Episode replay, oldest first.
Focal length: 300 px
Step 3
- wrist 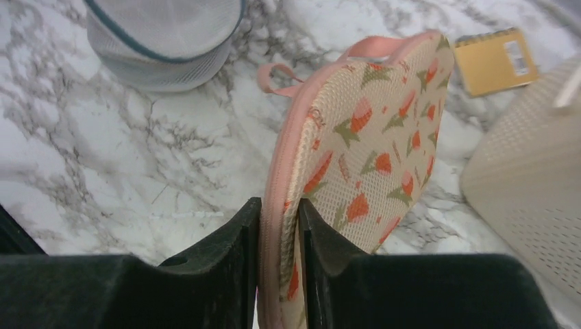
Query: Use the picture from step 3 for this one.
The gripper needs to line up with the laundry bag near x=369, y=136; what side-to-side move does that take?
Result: Best guess: 5.9 cm to the right.
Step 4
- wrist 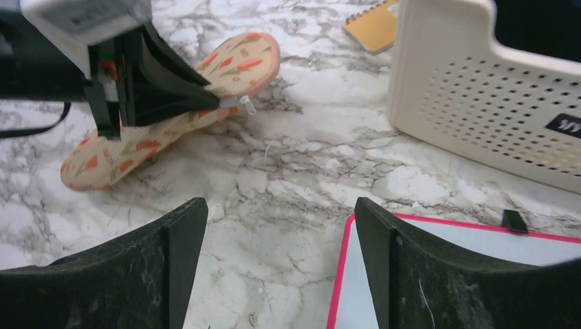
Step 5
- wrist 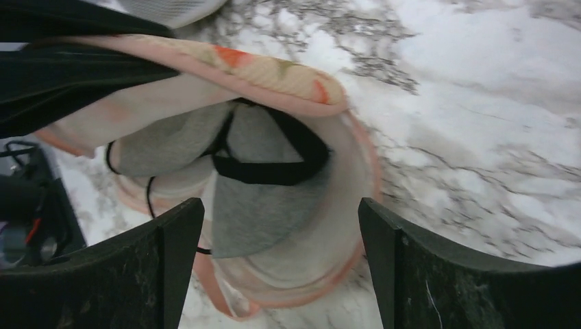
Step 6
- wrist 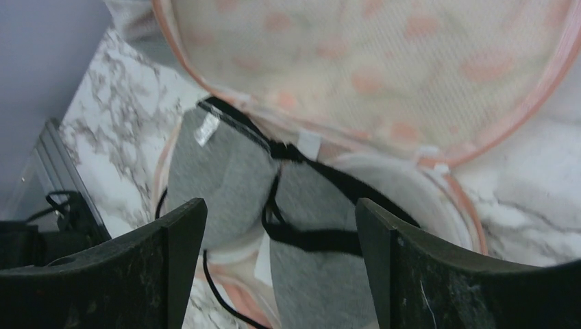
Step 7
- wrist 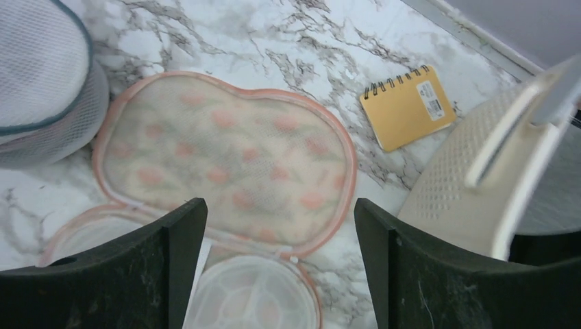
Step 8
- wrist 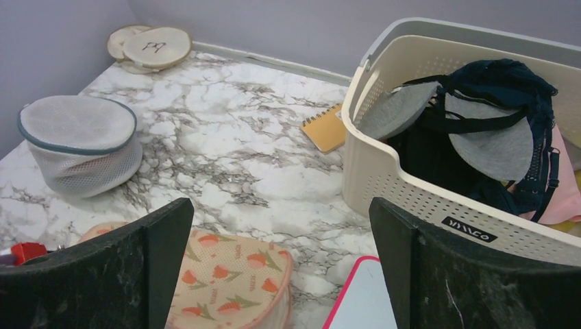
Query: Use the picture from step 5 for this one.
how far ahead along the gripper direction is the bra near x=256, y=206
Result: 5.4 cm or so.
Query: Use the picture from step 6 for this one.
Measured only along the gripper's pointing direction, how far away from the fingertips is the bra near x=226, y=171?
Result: I'd say 9.2 cm.
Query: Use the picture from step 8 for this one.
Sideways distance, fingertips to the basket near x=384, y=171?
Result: That's 11.5 cm to the right.
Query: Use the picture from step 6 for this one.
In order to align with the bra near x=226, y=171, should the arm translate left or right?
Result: For the bra near x=226, y=171, it's left.
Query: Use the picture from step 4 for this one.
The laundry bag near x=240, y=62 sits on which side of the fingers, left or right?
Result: Left.
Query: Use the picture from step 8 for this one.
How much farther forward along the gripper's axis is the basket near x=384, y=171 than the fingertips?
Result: Roughly 13.3 cm.
